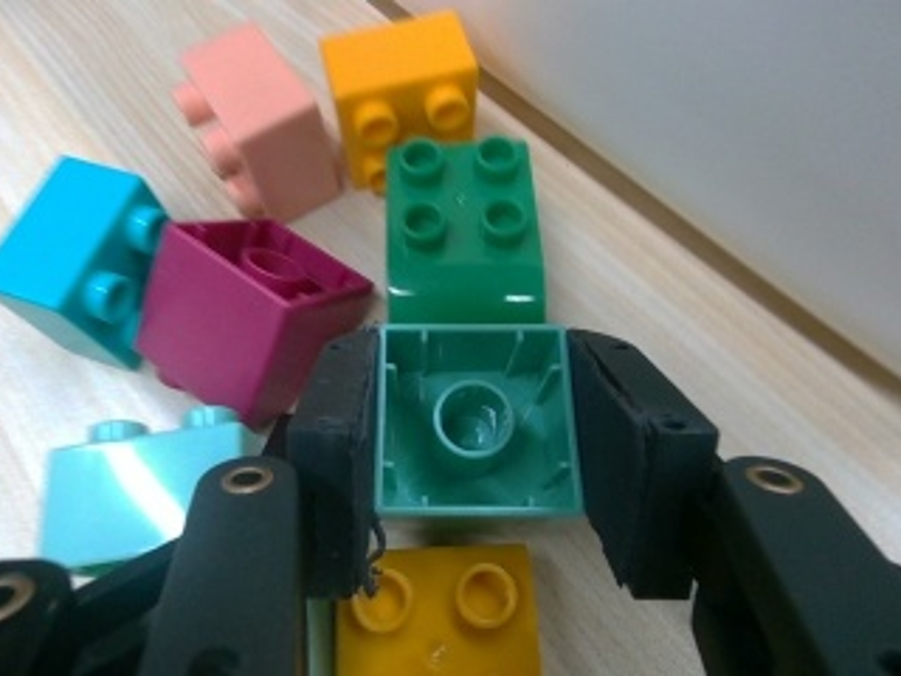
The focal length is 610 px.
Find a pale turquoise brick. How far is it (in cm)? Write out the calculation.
Position in the image: (133, 485)
Edge pixels: (41, 529), (242, 428)
Span in pixels = √((242 - 41)² + (529 - 428)²) = 225 px
Actual span ≈ 3.3 cm
Distance = focal length · actual span / span in pixels = 610 · 3.3 / 225 = 8.9 cm
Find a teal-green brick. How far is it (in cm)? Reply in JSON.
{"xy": [474, 421], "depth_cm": 10.1}
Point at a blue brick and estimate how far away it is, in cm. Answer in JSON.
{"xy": [68, 263], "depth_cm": 11.3}
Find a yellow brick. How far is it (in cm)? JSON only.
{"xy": [443, 612], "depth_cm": 9.5}
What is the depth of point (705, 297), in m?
0.138
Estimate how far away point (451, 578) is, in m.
0.097
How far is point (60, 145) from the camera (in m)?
0.166
